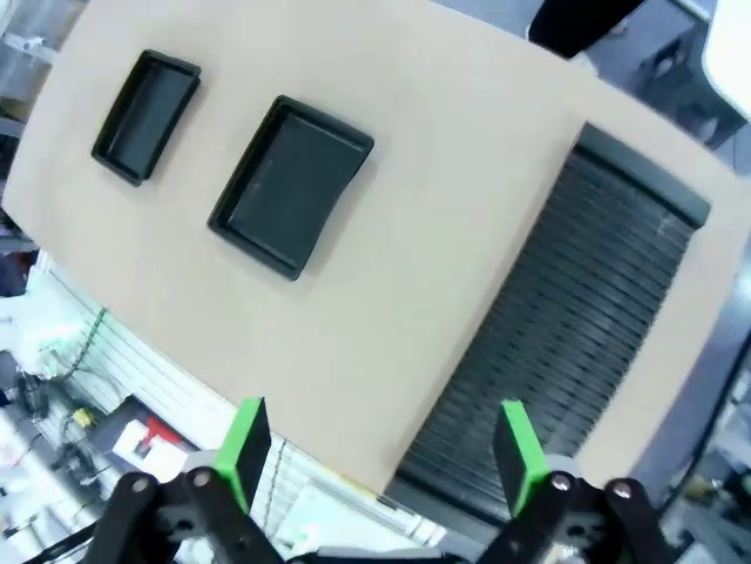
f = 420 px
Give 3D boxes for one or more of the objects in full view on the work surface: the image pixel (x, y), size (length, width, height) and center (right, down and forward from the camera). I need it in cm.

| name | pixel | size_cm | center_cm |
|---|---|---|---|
| black plastic tray | [278, 199] | [18.9, 13.6, 2.5] | [-10.5, -11.8, 48.6] |
| black plastic tray | [153, 98] | [19.2, 15.5, 2.5] | [-34.1, -24.9, 52.6] |

